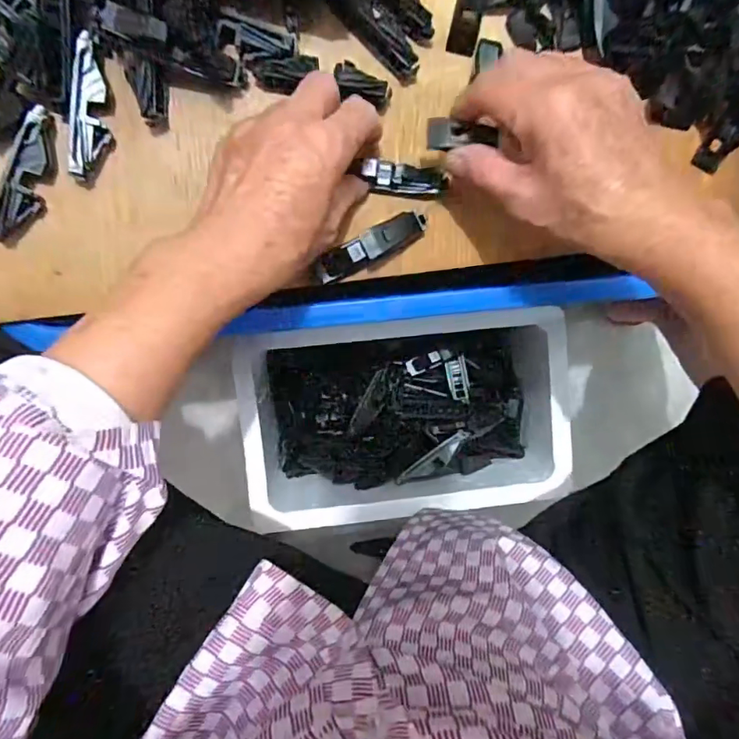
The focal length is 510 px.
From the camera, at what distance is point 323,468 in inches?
20.82

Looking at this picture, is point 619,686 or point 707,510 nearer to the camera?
point 619,686

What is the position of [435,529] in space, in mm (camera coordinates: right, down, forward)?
(51, 124, 395)

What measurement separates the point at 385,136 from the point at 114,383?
0.747 feet

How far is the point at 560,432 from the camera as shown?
1.565ft

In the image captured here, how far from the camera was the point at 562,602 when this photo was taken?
1.105 feet

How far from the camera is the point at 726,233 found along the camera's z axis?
0.780 ft

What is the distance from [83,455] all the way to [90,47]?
24.5 centimetres

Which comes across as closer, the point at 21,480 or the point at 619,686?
the point at 21,480

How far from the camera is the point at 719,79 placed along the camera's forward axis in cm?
32.6

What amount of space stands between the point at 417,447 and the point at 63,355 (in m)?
0.36

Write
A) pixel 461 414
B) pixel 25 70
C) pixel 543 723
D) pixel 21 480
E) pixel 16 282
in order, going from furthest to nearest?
1. pixel 461 414
2. pixel 16 282
3. pixel 25 70
4. pixel 543 723
5. pixel 21 480

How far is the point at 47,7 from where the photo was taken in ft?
0.93

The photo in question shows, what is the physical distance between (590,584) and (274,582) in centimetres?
24.5

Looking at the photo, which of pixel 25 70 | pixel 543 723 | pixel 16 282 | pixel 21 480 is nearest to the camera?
pixel 21 480

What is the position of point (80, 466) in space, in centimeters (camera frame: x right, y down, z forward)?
(-11.7, 3.9, 20.5)

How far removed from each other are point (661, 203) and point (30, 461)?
0.29 metres

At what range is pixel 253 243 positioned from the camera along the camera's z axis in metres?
0.25

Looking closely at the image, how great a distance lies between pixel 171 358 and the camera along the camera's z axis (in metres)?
0.22

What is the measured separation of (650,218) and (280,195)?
177mm

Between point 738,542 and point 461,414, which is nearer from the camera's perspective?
point 738,542

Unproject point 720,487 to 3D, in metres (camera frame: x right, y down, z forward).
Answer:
(0.239, 0.080, 0.346)

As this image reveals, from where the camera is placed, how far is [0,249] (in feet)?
1.04
